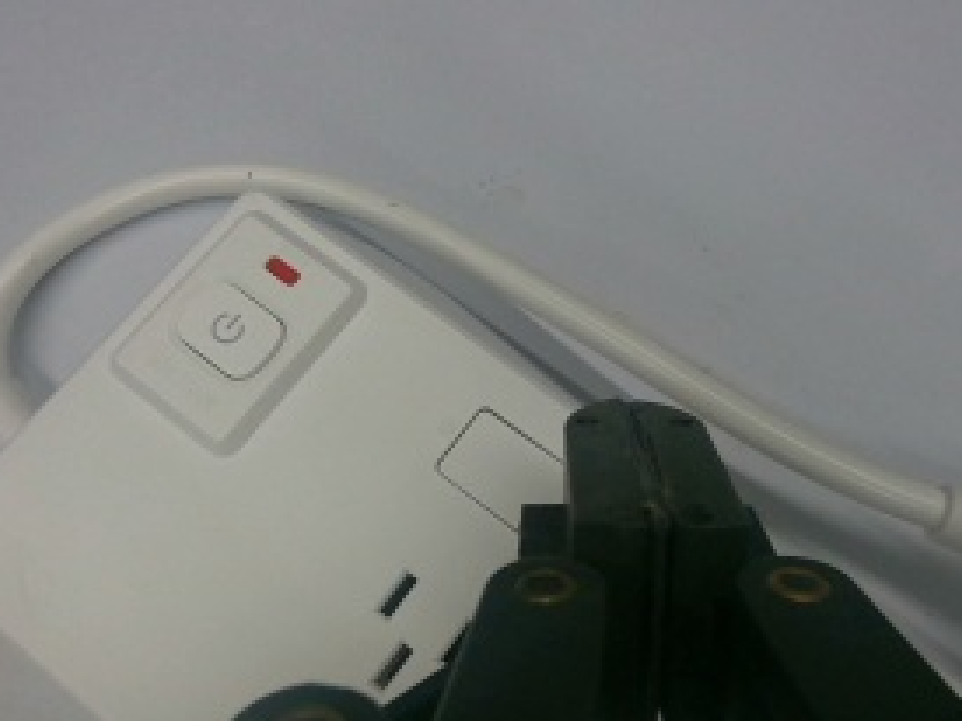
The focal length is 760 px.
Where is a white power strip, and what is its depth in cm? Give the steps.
Location: (232, 533)
Edge pixels: (89, 702), (441, 308)
Size in the image = sqrt((441 - 89)^2 + (702 - 308)^2) = 528 px
Actual size ≈ 8.4 cm
Distance = focal length * actual size / size in the image = 760 * 8.4 / 528 = 12.1 cm
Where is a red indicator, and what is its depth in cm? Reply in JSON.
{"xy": [278, 267], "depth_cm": 13.2}
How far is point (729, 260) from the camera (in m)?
0.160
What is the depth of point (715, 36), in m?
0.175
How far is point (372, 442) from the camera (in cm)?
12.6
